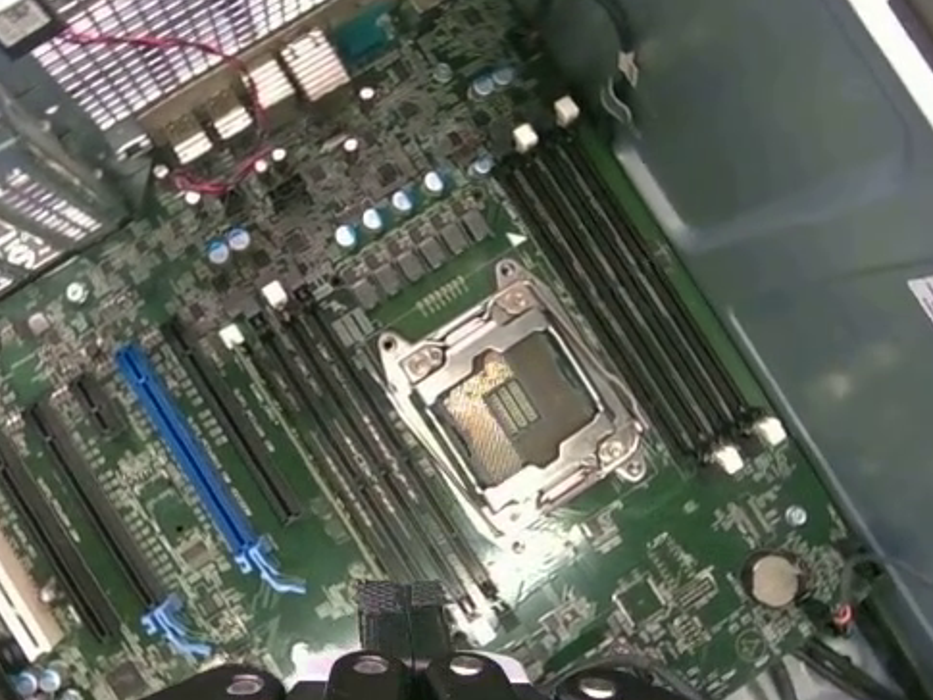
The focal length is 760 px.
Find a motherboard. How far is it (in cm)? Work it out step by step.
Pixel: (410, 347)
Endpoints: (9, 668), (676, 258)
Apparent span = √((676 − 9)² + (668 − 258)²) = 783 px
True span ≈ 30.6 cm
Depth = focal length × true span ÷ apparent span = 760 × 30.6 ÷ 783 = 29.7 cm
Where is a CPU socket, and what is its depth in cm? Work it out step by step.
Pixel: (504, 393)
Endpoints: (461, 315), (571, 496)
Apparent span = √((571 − 461)² + (496 − 315)²) = 212 px
True span ≈ 8.3 cm
Depth = focal length × true span ÷ apparent span = 760 × 8.3 ÷ 212 = 29.8 cm
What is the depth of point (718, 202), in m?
0.27
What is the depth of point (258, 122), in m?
0.29
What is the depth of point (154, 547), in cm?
29.2
